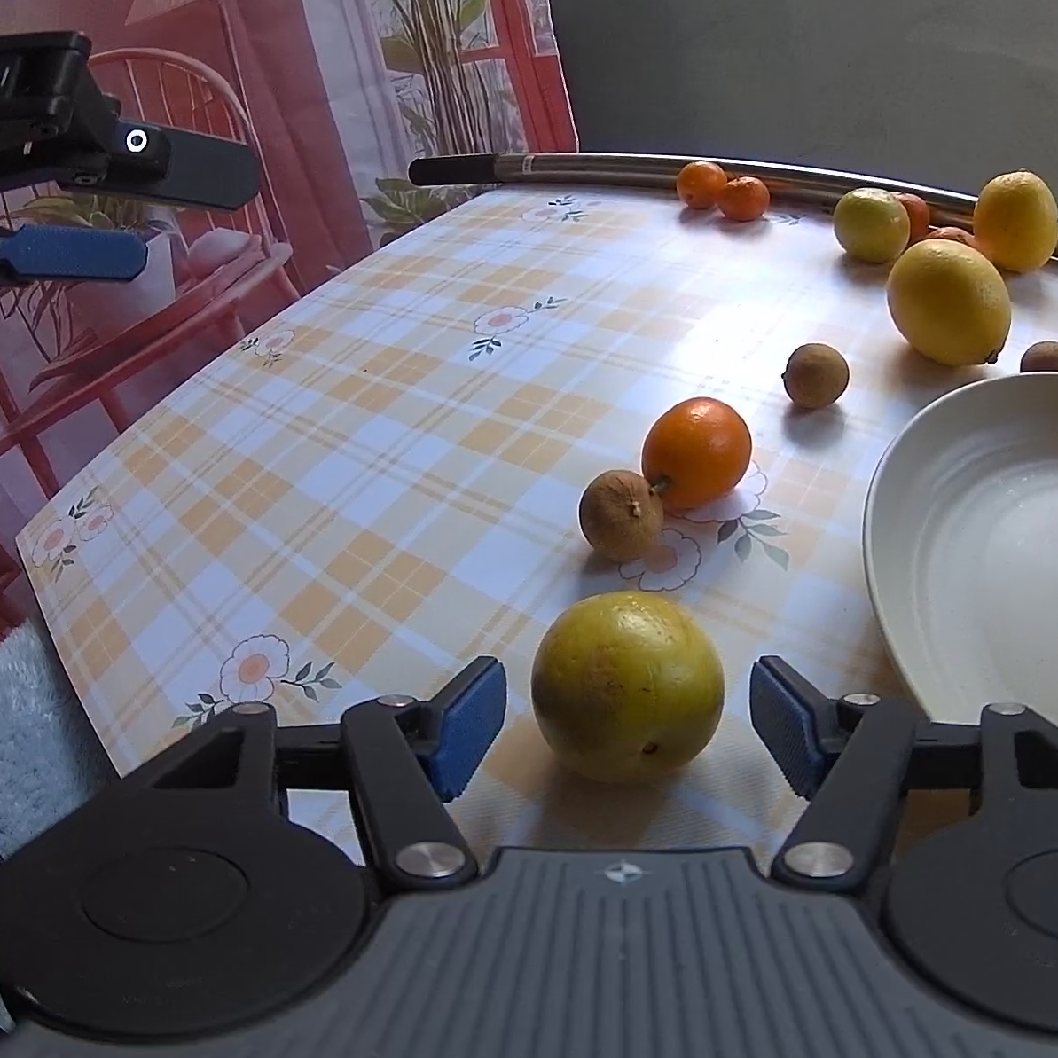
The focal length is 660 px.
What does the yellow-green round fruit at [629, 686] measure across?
39 millimeters
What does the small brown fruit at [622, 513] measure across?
26 millimeters
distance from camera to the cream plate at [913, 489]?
200 millimeters
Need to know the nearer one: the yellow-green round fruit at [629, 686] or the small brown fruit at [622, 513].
The yellow-green round fruit
